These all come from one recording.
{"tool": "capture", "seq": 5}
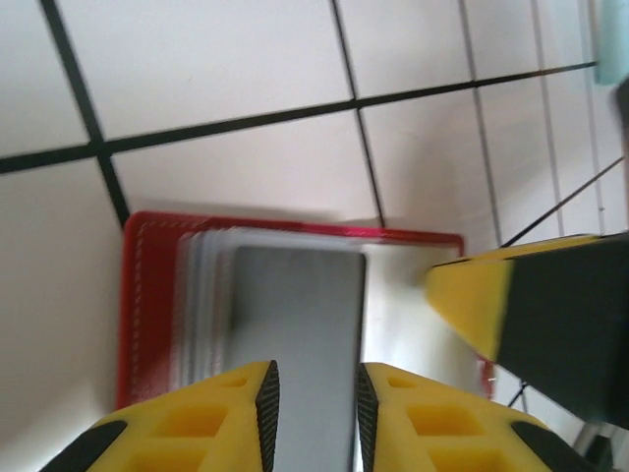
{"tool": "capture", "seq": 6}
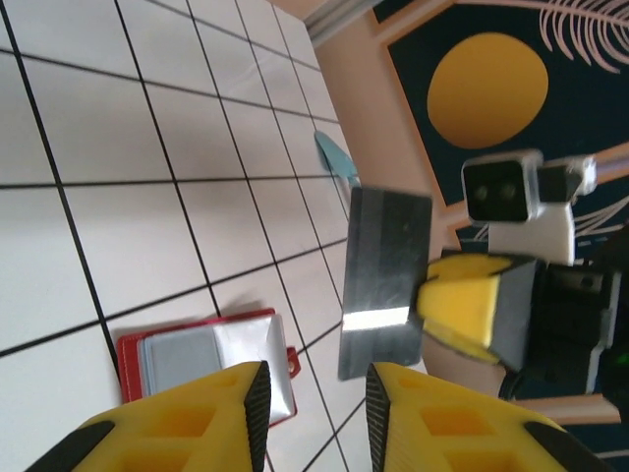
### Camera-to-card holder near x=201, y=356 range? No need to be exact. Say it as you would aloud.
Three hundred fifteen millimetres

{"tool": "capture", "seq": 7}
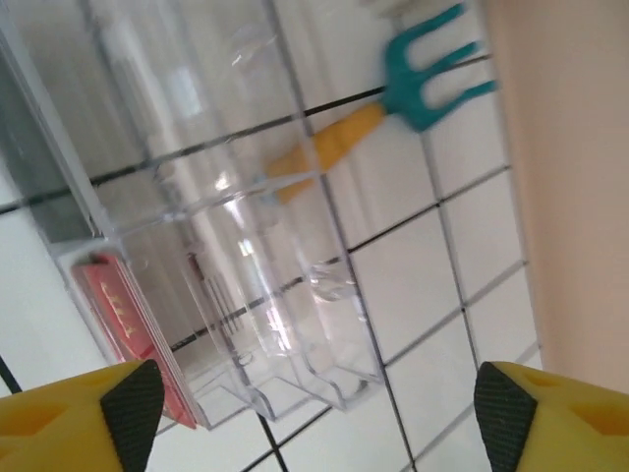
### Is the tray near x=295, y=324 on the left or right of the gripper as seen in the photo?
Left

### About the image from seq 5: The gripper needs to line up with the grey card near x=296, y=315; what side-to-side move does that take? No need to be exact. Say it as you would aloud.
Left: seven millimetres

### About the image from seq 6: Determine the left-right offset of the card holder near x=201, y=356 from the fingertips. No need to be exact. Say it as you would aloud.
Left: ninety-three millimetres

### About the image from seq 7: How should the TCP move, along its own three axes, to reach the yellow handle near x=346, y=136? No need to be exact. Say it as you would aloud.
Right: nineteen millimetres, up: twenty millimetres and forward: one hundred eighty-two millimetres

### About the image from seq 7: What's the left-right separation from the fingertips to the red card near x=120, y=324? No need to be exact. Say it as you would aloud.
Left: ninety-one millimetres

